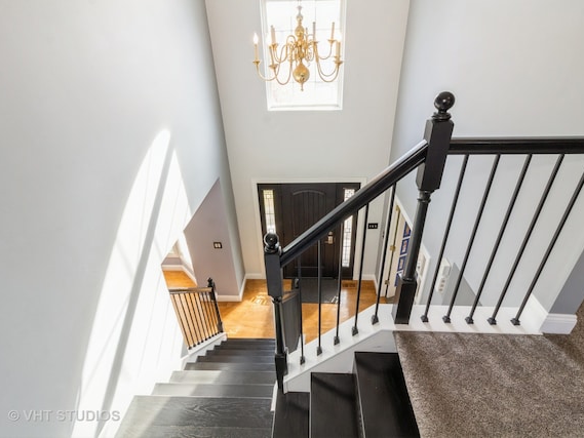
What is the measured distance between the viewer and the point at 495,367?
4.40 ft

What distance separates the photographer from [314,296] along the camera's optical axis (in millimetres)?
5428

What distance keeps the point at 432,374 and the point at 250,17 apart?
4.11 meters

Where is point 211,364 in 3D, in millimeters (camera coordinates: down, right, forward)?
(1565, -853, 3389)

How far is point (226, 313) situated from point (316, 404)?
385cm

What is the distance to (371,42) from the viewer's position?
12.7 ft

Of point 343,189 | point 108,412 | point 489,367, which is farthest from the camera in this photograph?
point 343,189

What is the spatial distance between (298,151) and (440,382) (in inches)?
149

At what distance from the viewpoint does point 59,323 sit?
5.21ft

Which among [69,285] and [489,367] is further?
[69,285]

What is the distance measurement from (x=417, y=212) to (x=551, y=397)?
914 millimetres

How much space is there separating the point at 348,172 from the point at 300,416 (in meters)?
3.70

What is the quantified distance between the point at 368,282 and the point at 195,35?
15.2 feet

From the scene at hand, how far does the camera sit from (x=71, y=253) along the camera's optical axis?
66.0 inches

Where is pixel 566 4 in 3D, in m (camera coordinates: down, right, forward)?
(-1.07, 1.37, 1.51)

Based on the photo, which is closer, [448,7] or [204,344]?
[448,7]

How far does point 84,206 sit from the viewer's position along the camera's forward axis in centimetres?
178

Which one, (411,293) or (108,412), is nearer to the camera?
(411,293)

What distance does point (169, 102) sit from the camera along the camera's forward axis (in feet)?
9.42

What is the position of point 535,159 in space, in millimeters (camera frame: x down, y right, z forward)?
(-330, 1345, 1677)

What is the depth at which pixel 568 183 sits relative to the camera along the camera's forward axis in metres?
1.46

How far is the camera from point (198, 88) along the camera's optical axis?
11.8 ft

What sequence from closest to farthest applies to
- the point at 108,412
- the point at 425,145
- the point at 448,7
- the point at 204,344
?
1. the point at 425,145
2. the point at 108,412
3. the point at 448,7
4. the point at 204,344
